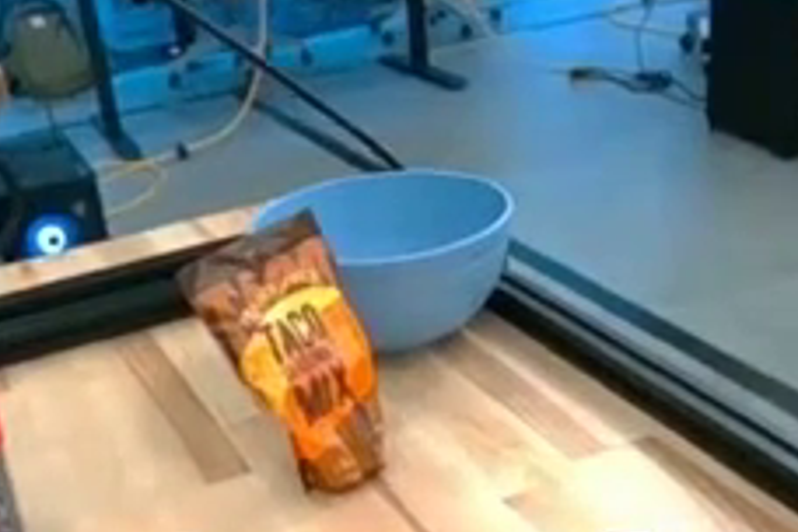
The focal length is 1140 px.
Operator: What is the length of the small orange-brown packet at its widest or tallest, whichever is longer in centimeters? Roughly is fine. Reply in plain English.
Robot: 12 cm end to end.
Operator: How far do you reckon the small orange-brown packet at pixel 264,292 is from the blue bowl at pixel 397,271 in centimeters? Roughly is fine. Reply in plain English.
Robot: The distance is about 10 cm.
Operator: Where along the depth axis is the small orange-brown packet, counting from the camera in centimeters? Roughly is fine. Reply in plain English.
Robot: 51 cm.
